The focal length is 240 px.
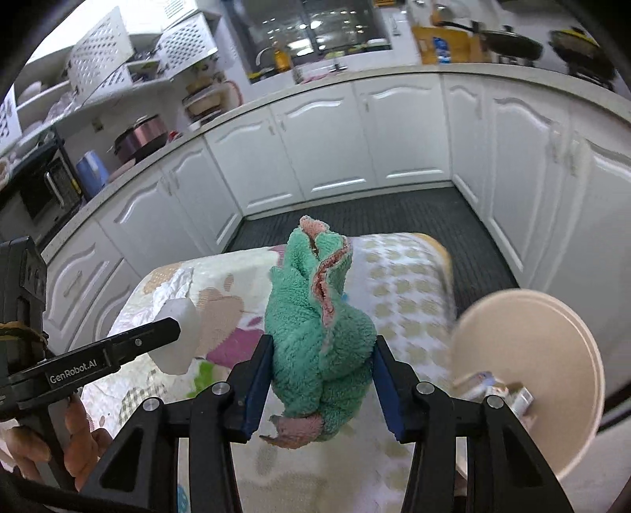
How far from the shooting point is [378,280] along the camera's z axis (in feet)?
0.845

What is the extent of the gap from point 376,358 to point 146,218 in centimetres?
107.6

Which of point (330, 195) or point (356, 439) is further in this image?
point (330, 195)

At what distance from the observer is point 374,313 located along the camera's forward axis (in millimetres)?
233

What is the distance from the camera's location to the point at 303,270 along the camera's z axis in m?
0.136

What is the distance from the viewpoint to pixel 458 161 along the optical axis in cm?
102.4

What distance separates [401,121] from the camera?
102.3 cm

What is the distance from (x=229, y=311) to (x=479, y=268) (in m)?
0.910

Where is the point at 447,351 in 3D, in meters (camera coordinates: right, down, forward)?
(0.115, 0.063, 0.188)

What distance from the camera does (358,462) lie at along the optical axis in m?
0.143

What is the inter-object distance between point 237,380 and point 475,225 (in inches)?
48.02

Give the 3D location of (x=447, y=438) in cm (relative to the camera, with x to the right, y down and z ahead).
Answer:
(3.7, 4.5, 5.1)

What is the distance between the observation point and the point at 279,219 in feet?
4.973

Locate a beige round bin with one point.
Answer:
[529,379]

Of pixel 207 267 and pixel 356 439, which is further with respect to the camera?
pixel 207 267

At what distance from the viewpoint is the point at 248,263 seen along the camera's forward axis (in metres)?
0.360

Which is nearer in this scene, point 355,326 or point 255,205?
point 355,326

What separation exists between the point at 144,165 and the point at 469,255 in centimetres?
143.9
